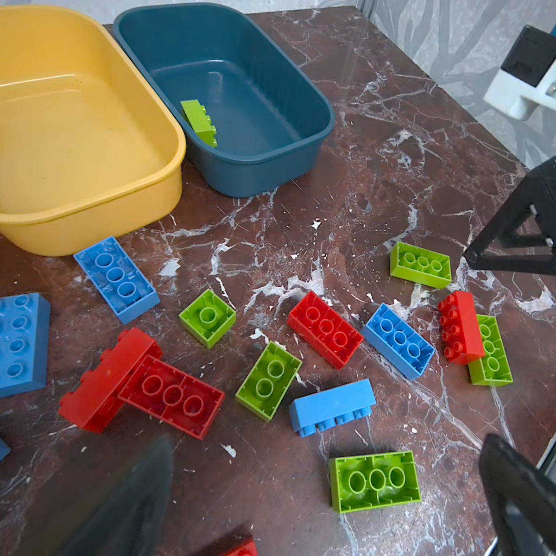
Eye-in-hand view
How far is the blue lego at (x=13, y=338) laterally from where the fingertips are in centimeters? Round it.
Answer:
21 cm to the left, roughly.
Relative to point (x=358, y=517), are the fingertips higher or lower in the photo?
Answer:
The fingertips are higher in the photo.
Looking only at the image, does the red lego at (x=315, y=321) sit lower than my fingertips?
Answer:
No.
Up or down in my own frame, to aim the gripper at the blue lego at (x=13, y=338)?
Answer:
Move down.
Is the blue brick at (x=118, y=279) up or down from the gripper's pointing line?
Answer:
Move down.
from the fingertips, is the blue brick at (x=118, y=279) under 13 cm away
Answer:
No.
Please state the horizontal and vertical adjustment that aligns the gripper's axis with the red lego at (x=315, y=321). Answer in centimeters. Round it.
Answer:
The gripper should go 1 cm to the left and 7 cm down.
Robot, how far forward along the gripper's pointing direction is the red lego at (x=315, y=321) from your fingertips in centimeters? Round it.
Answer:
Looks like 17 cm.
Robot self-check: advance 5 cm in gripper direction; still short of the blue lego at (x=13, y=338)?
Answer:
Yes.
